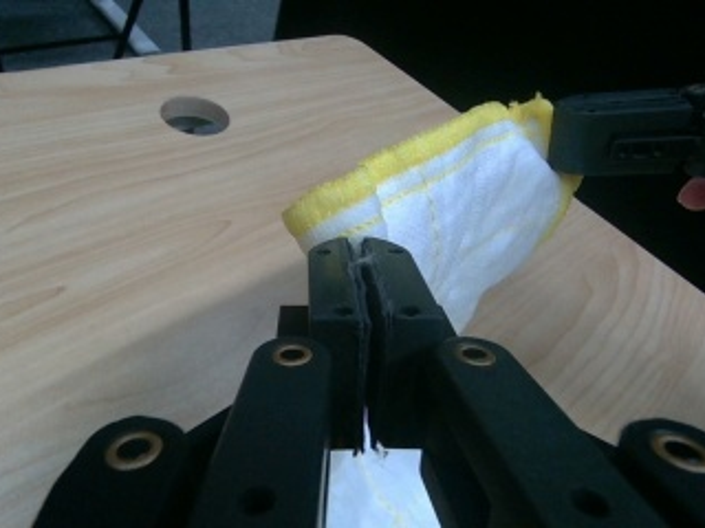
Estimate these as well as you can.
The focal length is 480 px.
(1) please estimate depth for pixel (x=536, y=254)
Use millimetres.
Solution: 360
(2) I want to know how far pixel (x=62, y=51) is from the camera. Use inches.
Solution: 53.2
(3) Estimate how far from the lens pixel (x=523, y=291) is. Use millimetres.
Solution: 326
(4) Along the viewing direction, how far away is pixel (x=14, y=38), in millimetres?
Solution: 1335
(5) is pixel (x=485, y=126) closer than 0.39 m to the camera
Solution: Yes.
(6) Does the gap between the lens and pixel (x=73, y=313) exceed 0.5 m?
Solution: No.
